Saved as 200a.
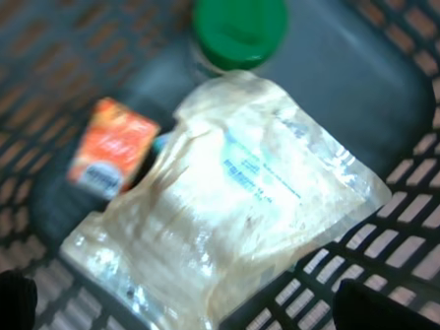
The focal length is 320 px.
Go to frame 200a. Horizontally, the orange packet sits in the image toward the left.
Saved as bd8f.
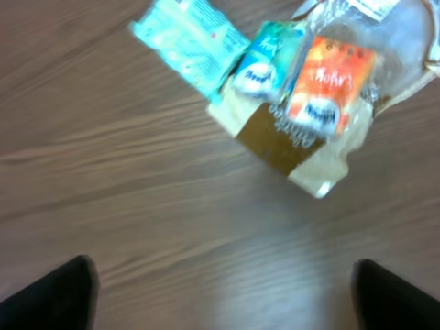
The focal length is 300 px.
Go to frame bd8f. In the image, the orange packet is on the right.
